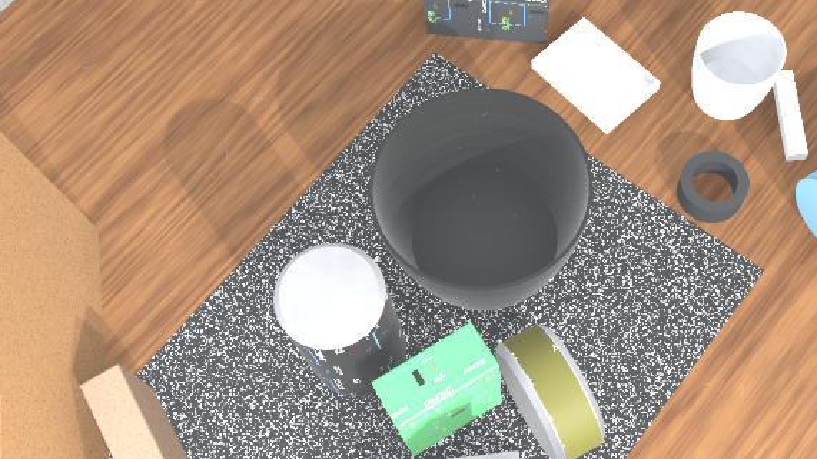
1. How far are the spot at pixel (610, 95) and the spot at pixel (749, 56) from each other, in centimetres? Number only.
10.6
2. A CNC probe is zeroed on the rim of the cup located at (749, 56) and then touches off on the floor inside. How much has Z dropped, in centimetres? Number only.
5.1
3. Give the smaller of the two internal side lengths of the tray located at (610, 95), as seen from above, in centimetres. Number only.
5.0
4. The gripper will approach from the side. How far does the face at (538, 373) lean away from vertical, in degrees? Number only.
83
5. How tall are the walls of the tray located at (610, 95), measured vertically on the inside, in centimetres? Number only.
0.8
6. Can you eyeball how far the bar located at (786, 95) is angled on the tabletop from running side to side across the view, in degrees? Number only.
89
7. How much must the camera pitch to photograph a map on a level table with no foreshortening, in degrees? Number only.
24
